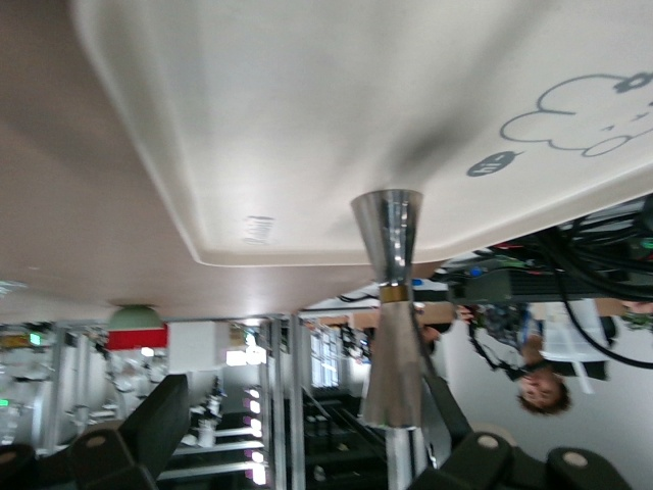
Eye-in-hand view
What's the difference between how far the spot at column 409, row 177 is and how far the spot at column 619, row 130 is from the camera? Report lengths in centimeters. 3.8 cm.
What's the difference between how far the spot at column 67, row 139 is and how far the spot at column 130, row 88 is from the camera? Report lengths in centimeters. 3.1 cm.
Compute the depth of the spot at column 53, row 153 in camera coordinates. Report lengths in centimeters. 14.8 cm.
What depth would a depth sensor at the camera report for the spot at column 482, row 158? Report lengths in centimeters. 17.0 cm.
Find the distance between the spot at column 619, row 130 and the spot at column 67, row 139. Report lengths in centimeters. 20.3 cm.
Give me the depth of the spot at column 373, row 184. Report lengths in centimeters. 19.5 cm.
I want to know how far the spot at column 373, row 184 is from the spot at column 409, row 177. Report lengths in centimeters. 1.8 cm.
